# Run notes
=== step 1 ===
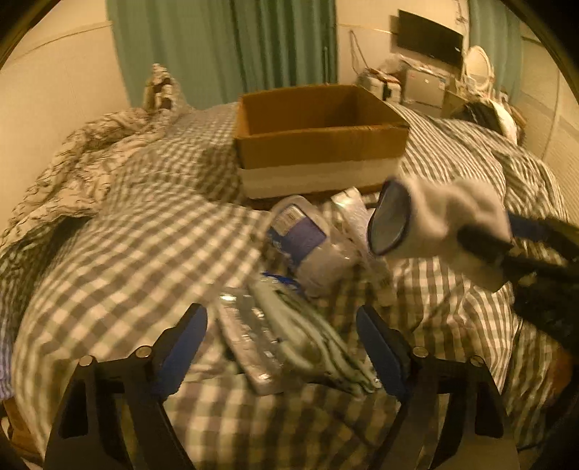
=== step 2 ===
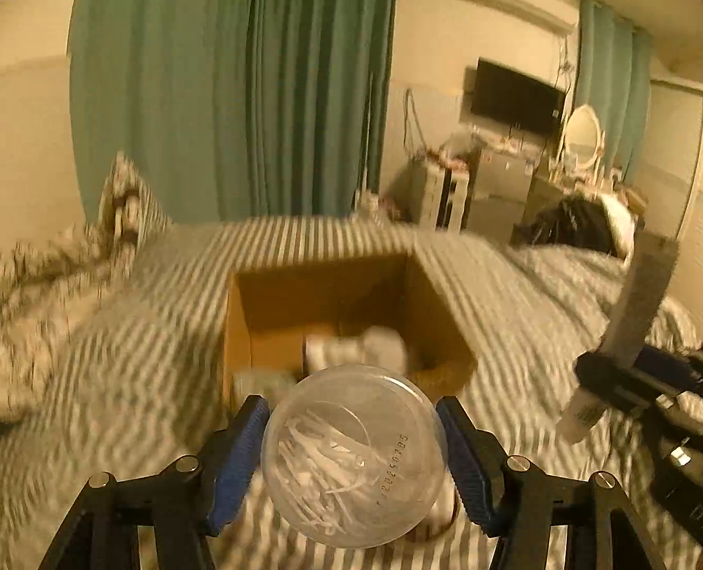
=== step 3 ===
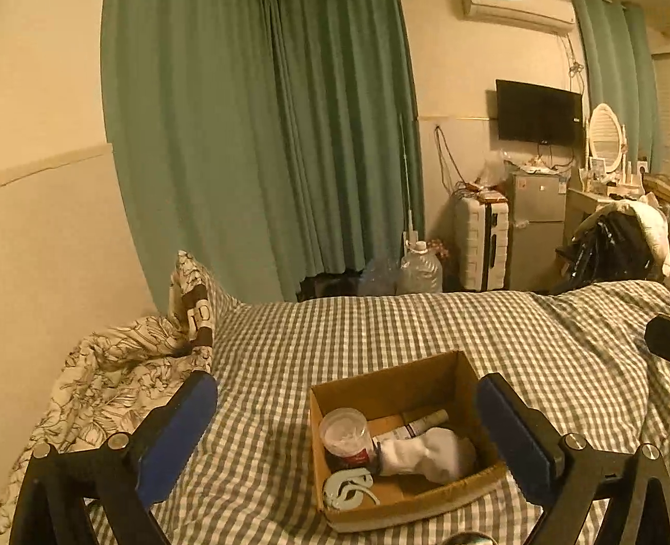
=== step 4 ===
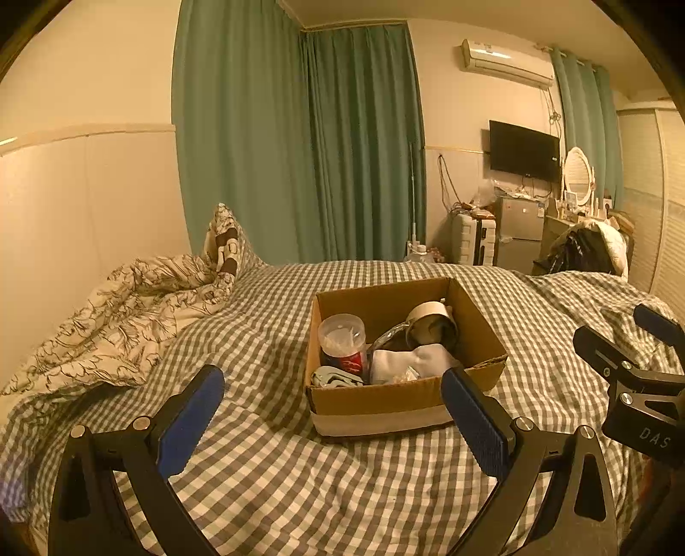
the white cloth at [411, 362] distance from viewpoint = 324 mm
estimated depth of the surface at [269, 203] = 1377 mm
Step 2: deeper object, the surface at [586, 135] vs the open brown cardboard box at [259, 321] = the surface at [586, 135]
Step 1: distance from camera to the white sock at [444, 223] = 114 mm
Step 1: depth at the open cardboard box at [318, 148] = 229 mm
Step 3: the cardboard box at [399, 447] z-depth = 360 mm
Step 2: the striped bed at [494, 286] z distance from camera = 537 mm
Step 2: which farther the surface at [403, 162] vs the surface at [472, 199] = the surface at [403, 162]
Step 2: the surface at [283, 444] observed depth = 87 mm
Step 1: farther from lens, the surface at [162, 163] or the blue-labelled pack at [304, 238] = the surface at [162, 163]
